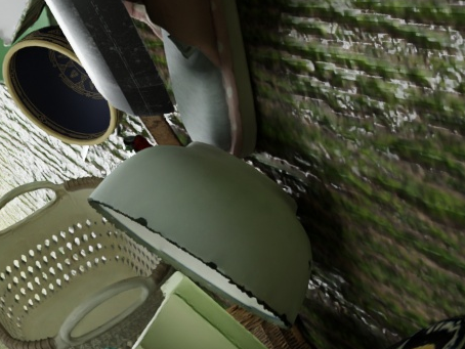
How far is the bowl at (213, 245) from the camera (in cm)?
60.5
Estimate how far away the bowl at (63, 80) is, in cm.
82.3
